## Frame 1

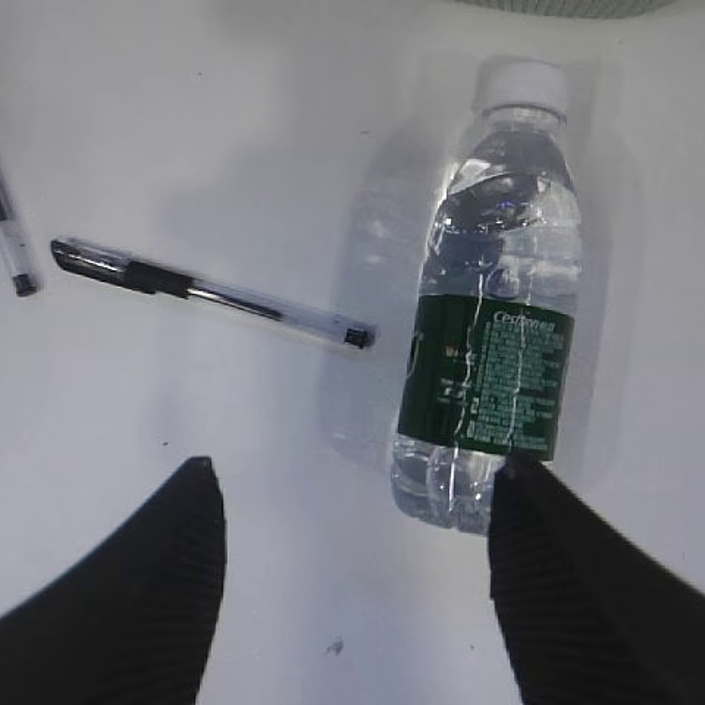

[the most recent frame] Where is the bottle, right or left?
Right.
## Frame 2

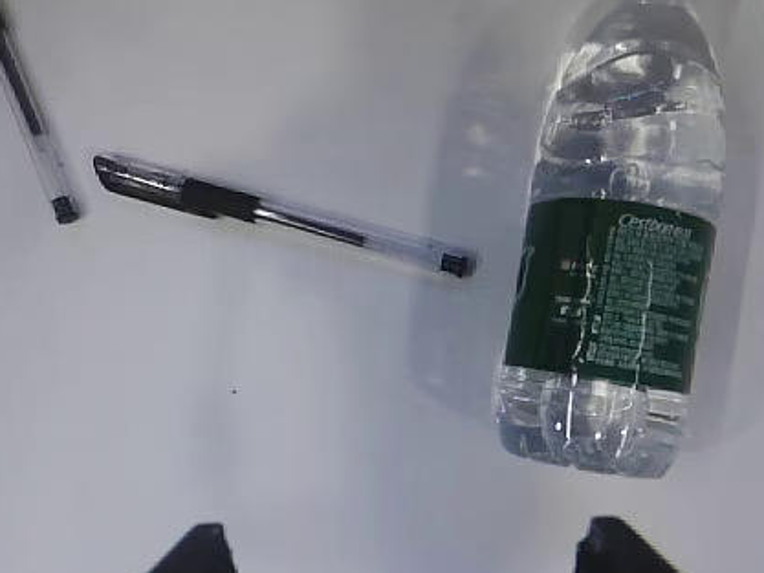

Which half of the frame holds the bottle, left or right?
Right.
